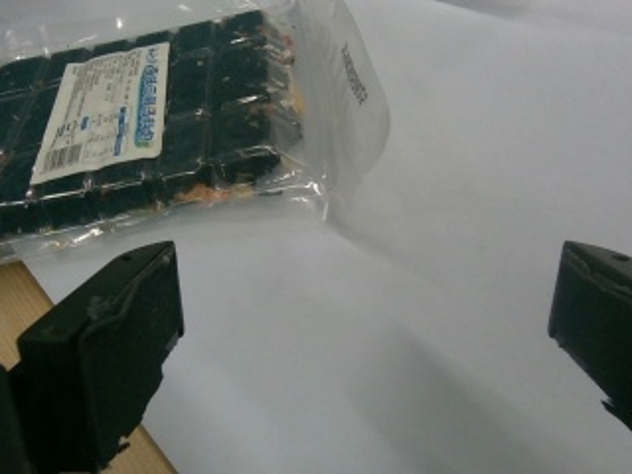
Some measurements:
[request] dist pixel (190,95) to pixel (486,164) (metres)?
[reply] Straight line: 0.145m.
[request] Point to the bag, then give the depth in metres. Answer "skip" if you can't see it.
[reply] (127,119), 0.209m
